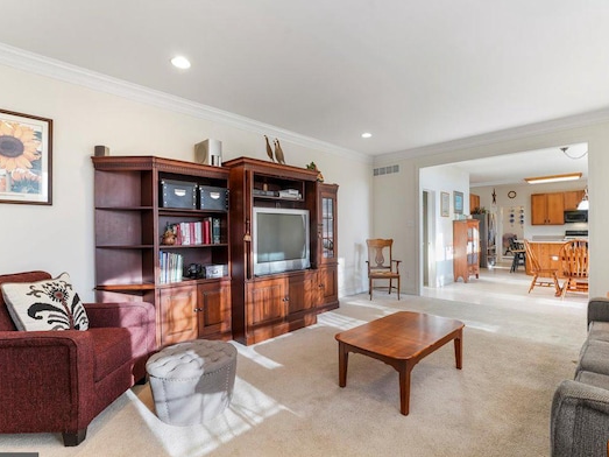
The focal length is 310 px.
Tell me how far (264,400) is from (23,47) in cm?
325

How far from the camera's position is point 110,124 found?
3149mm

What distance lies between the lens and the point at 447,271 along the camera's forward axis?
22.0 ft

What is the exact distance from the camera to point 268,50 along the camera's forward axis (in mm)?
2545

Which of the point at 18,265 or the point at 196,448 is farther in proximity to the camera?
the point at 18,265

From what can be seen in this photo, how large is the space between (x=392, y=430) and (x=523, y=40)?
290 cm

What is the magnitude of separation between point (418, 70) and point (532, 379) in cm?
276

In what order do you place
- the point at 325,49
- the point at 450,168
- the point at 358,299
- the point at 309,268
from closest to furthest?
the point at 325,49 < the point at 309,268 < the point at 358,299 < the point at 450,168

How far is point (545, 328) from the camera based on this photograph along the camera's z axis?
349 cm

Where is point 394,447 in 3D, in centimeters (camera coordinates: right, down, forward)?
(50, 120, 166)

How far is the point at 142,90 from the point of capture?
3.29 metres

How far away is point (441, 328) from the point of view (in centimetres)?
248

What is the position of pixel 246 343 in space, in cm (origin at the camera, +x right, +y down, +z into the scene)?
(-59, 120, 331)

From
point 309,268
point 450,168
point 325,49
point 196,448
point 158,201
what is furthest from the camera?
point 450,168

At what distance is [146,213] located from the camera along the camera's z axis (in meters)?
3.23

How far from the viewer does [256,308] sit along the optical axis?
3427 mm

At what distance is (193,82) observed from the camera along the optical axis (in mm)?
3125

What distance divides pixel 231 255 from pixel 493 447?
280 centimetres

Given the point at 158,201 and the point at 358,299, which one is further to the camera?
the point at 358,299

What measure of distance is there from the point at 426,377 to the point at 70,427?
234 centimetres

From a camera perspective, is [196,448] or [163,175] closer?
[196,448]

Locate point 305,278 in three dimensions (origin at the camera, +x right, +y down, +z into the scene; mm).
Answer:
(34, 633, 3997)

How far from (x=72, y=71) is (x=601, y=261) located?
19.8ft
